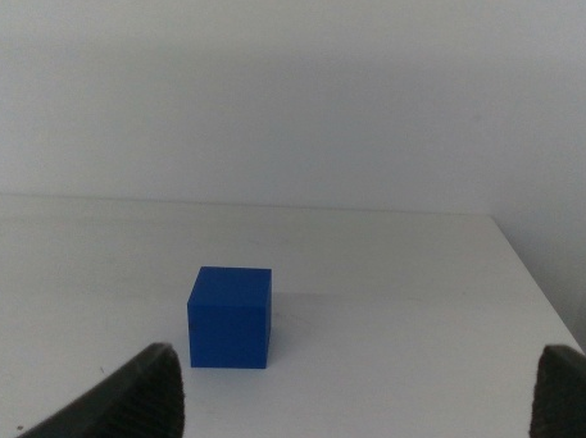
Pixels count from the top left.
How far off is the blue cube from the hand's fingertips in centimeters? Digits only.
26.5

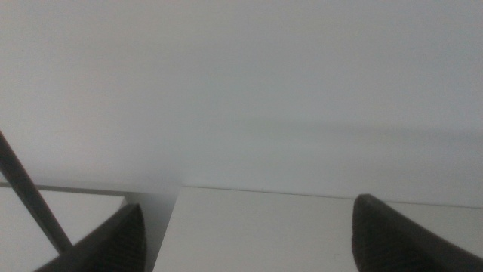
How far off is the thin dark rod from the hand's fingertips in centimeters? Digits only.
32.9

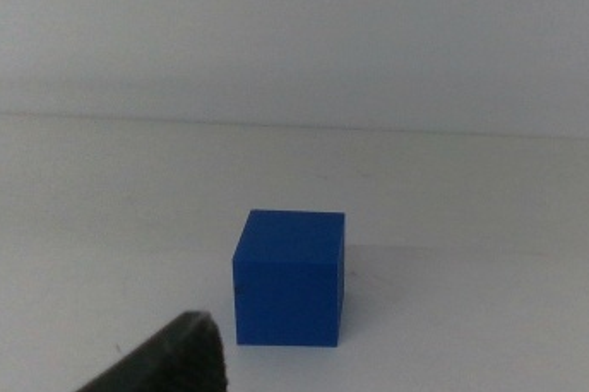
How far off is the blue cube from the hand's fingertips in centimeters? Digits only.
26.4

